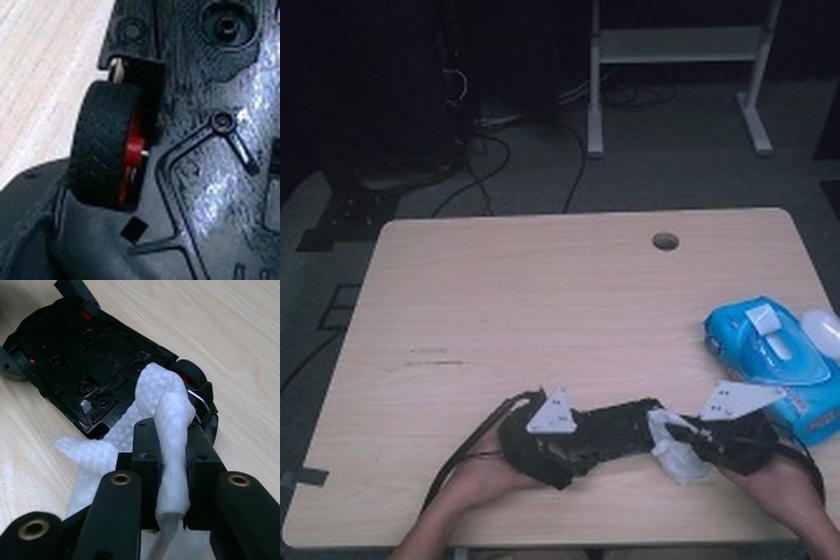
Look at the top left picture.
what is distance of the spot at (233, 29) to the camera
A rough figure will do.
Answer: 9 centimetres.
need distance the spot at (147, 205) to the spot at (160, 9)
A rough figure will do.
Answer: 3 centimetres.
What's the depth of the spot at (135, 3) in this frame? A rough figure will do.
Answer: 9 centimetres.
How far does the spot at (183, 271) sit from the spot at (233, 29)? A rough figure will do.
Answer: 4 centimetres.
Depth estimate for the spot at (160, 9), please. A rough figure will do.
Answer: 9 centimetres.
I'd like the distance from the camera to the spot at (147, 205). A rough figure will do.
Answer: 8 centimetres.
